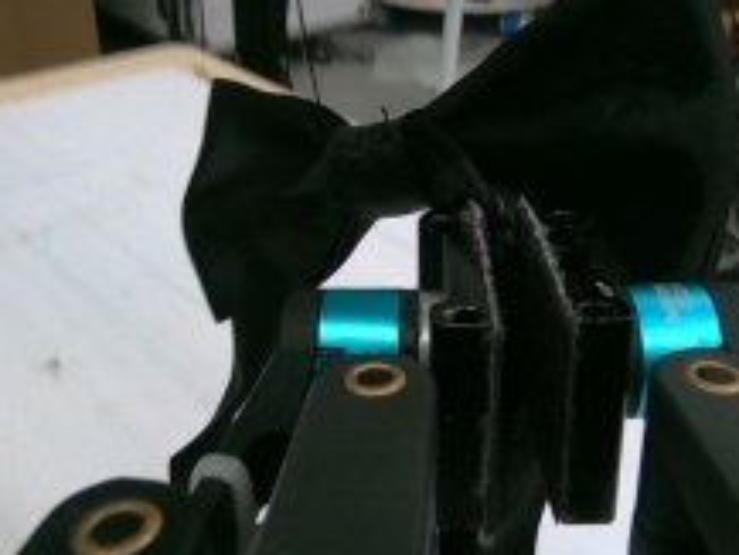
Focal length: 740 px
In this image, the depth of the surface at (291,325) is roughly 9 cm.
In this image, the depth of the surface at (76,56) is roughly 200 cm.
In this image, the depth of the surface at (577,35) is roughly 11 cm.
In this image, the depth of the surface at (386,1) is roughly 289 cm.
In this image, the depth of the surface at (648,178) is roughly 11 cm.
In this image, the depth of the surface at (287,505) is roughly 6 cm.
